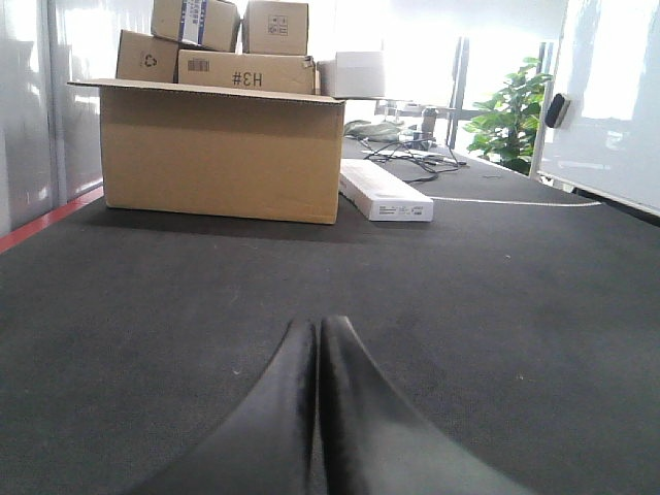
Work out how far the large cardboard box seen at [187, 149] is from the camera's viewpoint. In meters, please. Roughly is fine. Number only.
0.94
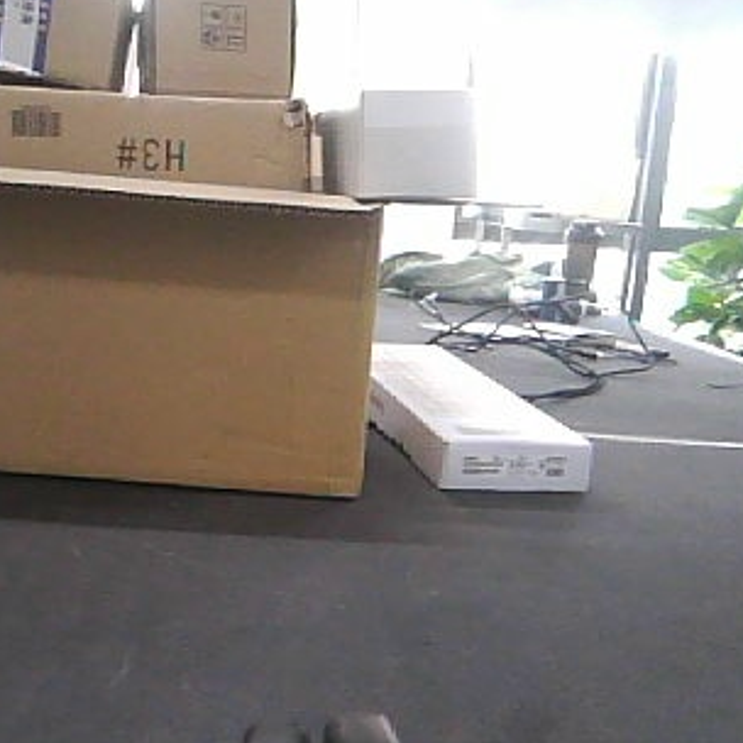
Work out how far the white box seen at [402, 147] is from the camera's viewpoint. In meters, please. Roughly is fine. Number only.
0.86
